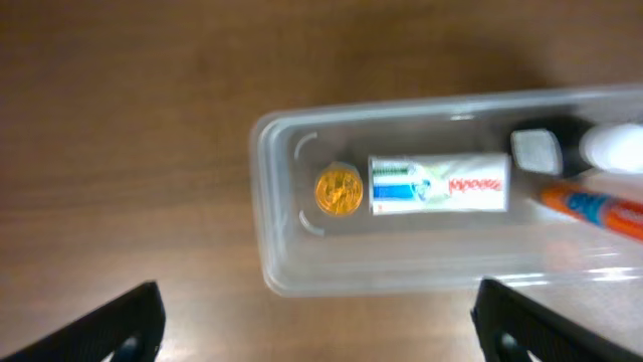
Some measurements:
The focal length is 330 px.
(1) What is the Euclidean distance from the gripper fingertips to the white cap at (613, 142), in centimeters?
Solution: Roughly 23.3 centimeters.
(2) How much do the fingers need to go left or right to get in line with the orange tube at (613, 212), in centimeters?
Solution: From here, 21.8 centimeters to the right.
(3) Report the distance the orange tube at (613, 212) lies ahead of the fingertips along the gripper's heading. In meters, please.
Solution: Approx. 0.138 meters.
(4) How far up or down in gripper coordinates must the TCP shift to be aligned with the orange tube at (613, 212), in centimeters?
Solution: The gripper should go 5.6 centimeters down.
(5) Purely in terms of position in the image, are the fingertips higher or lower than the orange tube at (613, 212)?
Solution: In the image, the fingertips appear lower than the orange tube at (613, 212).
